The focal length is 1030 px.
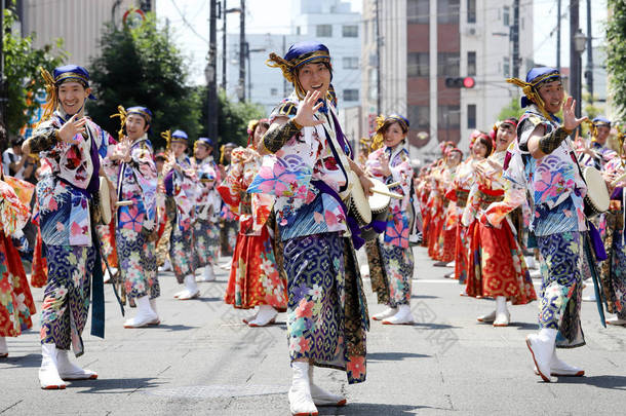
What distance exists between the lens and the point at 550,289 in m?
6.52

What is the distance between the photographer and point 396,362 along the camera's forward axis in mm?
7254

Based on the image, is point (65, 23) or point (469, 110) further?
point (469, 110)

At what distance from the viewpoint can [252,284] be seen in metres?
9.46

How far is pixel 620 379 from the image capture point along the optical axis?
648 cm

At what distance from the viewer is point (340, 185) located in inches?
218

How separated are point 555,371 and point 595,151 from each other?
4431mm

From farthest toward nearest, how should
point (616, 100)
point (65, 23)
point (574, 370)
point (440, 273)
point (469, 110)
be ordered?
1. point (469, 110)
2. point (65, 23)
3. point (616, 100)
4. point (440, 273)
5. point (574, 370)

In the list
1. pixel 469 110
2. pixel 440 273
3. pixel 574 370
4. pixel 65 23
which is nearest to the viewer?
pixel 574 370

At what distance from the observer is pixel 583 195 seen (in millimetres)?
6652

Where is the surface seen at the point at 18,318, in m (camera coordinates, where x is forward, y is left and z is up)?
(7.59, 2.16, -0.81)

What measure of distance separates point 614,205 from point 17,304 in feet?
18.0

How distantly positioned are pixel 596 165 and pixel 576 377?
4.14 meters

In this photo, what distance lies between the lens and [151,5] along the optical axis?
1857 inches

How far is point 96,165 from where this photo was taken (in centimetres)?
676

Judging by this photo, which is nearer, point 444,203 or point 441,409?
point 441,409

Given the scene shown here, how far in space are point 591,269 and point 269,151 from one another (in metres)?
2.67

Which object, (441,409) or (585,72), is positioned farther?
(585,72)

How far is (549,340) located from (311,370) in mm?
1714

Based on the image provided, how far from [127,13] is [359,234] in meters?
31.4

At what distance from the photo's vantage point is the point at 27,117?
19.0 metres

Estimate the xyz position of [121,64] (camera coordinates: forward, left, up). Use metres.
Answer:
(28.81, 5.33, 4.00)

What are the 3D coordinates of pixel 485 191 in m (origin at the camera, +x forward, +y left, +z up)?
(9.88, -1.65, 0.16)
